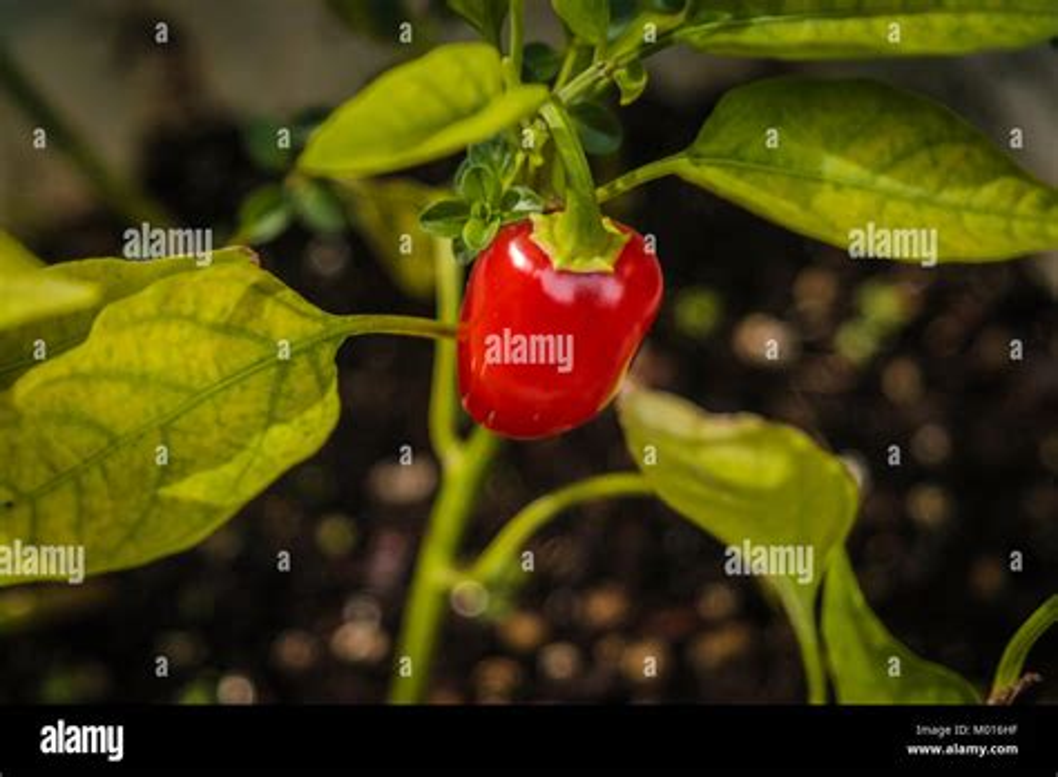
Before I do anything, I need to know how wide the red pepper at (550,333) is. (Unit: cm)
3.2 centimetres
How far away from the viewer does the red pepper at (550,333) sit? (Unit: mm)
403 millimetres
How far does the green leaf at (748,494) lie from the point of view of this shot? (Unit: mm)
451 millimetres
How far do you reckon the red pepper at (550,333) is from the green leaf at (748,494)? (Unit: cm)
6.7 centimetres
